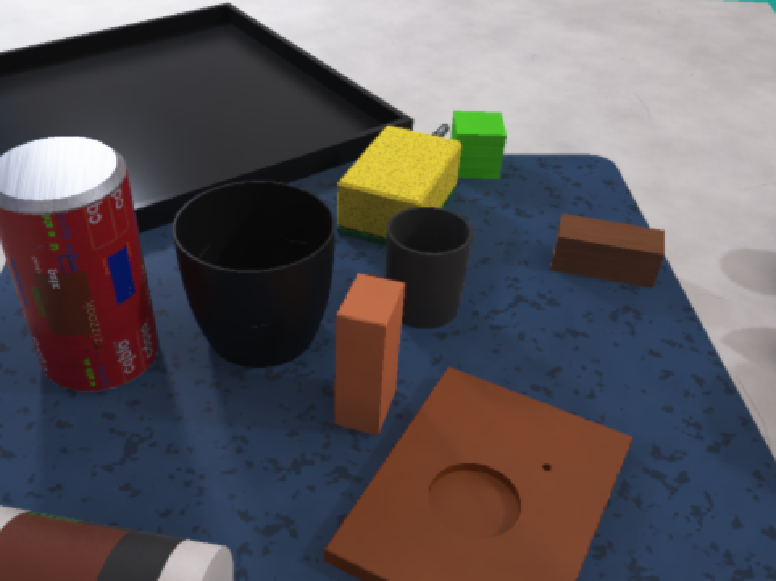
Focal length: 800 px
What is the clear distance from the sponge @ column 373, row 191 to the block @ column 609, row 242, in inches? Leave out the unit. 3.2
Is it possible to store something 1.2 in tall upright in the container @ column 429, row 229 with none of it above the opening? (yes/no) yes
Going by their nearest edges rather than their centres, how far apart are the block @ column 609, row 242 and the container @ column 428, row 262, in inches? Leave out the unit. 2.8
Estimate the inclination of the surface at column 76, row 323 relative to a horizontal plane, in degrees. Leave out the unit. 90
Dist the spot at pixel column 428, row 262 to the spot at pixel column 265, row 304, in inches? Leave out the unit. 3.9
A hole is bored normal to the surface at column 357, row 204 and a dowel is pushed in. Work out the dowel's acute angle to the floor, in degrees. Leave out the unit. 0
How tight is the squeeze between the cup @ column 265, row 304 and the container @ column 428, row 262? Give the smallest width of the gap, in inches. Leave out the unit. 1.3
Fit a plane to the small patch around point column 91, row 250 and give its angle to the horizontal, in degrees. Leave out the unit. 90
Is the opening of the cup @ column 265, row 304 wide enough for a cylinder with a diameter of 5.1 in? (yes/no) no
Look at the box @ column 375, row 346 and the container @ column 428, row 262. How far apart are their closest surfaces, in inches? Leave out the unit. 2.1
